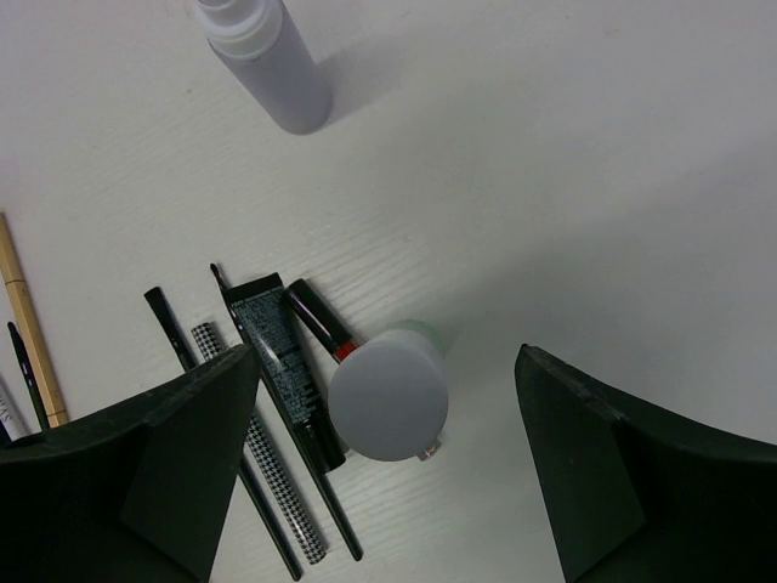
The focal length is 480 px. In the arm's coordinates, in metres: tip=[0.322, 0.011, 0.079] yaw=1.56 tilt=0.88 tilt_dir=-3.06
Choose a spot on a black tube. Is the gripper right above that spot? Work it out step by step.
Black tube: pixel (279, 357)
Going straight down, the gripper lands at: (384, 356)
Gap right in the picture ~ -0.057 m
Gap up in the picture ~ -0.010 m
Picture right, in the arm's axes = (cos(yaw), sin(yaw)) = (cos(1.56), sin(1.56)) = (0.011, 1.000)
Picture up, in the arm's axes = (-sin(yaw), cos(yaw)) = (-1.000, 0.011)
Move = gap right * picture right + gap up * picture up = -0.057 * (0.011, 1.000) + (-0.010) * (-1.000, 0.011) = (0.009, -0.057) m
Goal = tip + move = (0.322, 0.011) + (0.009, -0.057) = (0.331, -0.046) m
Length of the move = sqrt(0.009**2 + (-0.057)**2) = 0.058 m
Lined up (within 0.02 m)? 0.058 >= 0.02, so no
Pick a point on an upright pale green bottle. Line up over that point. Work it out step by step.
Upright pale green bottle: pixel (389, 396)
Going straight down, the gripper lands at: (384, 356)
Gap right in the picture ~ 0.006 m
Gap up in the picture ~ -0.005 m
Picture right, in the arm's axes = (cos(yaw), sin(yaw)) = (cos(1.56), sin(1.56)) = (0.011, 1.000)
Picture up, in the arm's axes = (-sin(yaw), cos(yaw)) = (-1.000, 0.011)
Move = gap right * picture right + gap up * picture up = 0.006 * (0.011, 1.000) + (-0.005) * (-1.000, 0.011) = (0.005, 0.006) m
Goal = tip + move = (0.322, 0.011) + (0.005, 0.006) = (0.327, 0.017) m
Length of the move = sqrt(0.005**2 + 0.006**2) = 0.008 m
Lined up before the move (within 0.02 m)? 0.008 < 0.02, so yes
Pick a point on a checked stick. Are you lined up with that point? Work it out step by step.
Checked stick: pixel (260, 454)
Going straight down, the gripper lands at: (384, 356)
Gap right in the picture ~ -0.069 m
Gap up in the picture ~ -0.058 m
Picture right, in the arm's axes = (cos(yaw), sin(yaw)) = (cos(1.56), sin(1.56)) = (0.011, 1.000)
Picture up, in the arm's axes = (-sin(yaw), cos(yaw)) = (-1.000, 0.011)
Move = gap right * picture right + gap up * picture up = -0.069 * (0.011, 1.000) + (-0.058) * (-1.000, 0.011) = (0.057, -0.070) m
Goal = tip + move = (0.322, 0.011) + (0.057, -0.070) = (0.379, -0.059) m
Length of the move = sqrt(0.057**2 + (-0.070)**2) = 0.090 m
Lined up (within 0.02 m)? 0.090 >= 0.02, so no
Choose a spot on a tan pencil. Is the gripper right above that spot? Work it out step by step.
Tan pencil: pixel (30, 328)
Going straight down, the gripper lands at: (384, 356)
Gap right in the picture ~ -0.195 m
Gap up in the picture ~ 0.003 m
Picture right, in the arm's axes = (cos(yaw), sin(yaw)) = (cos(1.56), sin(1.56)) = (0.011, 1.000)
Picture up, in the arm's axes = (-sin(yaw), cos(yaw)) = (-1.000, 0.011)
Move = gap right * picture right + gap up * picture up = -0.195 * (0.011, 1.000) + 0.003 * (-1.000, 0.011) = (-0.005, -0.195) m
Goal = tip + move = (0.322, 0.011) + (-0.005, -0.195) = (0.317, -0.184) m
Length of the move = sqrt((-0.005)**2 + (-0.195)**2) = 0.195 m
Lined up (within 0.02 m)? 0.195 >= 0.02, so no
